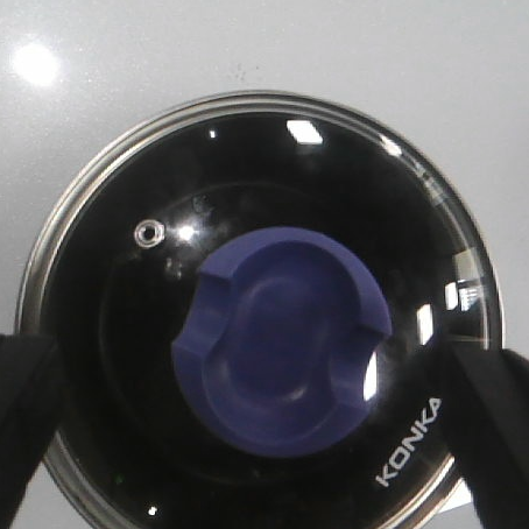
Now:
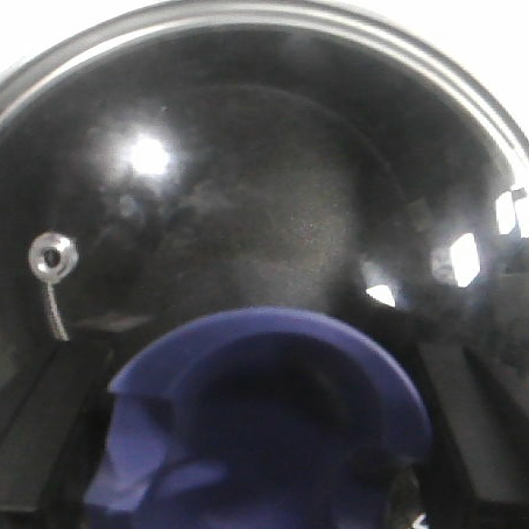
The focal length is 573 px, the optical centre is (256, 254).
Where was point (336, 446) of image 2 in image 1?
[326, 306]
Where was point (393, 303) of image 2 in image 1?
hidden
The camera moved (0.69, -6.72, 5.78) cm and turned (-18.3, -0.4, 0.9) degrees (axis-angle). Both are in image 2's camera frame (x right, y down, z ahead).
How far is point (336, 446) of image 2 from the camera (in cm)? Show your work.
Match in image 1: (326, 306)
Lens distortion: small
With the camera's turn undone = (326, 306) rotated by (18.3, 0.4, -0.9) degrees = (331, 119)
Shift in y = 119 − 446 = -327 px
Pixels from centre = 119 − 254 = -135 px
Depth = (focal length × move down − pixels from centre × move ahead) ÷ shift = (573 × (-6.72) − (-135) × 5.78) ÷ (-327) = (-3850.56 − (-780.3)) ÷ (-327) = -3070.26 ÷ (-327) = 9.4 cm
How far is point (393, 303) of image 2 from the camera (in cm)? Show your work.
Match in image 1: hidden, so can't triangulate
Depth by eye ≈ 20.9 cm
